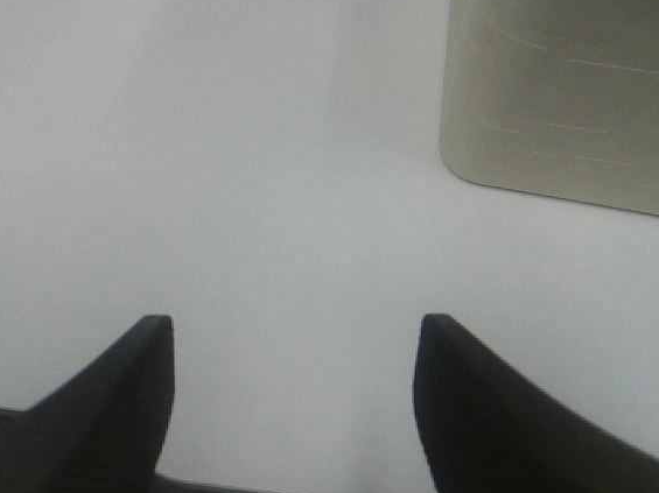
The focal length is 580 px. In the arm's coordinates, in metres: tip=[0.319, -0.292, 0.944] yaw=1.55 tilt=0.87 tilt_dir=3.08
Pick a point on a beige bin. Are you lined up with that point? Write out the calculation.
Beige bin: pixel (558, 76)
Spot straight below the gripper: (265, 462)
Offset right in the picture ≈ 0.147 m
Offset up in the picture ≈ 0.179 m
Picture right, in the arm's axes = (cos(yaw), sin(yaw)) = (cos(1.55), sin(1.55)) = (0.021, 1.000)
Picture up, in the arm's axes = (-sin(yaw), cos(yaw)) = (-1.000, 0.021)
Move = offset right * picture right + offset up * picture up = 0.147 * (0.021, 1.000) + 0.179 * (-1.000, 0.021) = (-0.176, 0.151) m
Goal = tip + move = (0.319, -0.292) + (-0.176, 0.151) = (0.143, -0.141) m
Distance to move = sqrt((-0.176)^2 + 0.151^2) = 0.232 m
Lined up (within 0.02 m)? 0.232 >= 0.02, so no
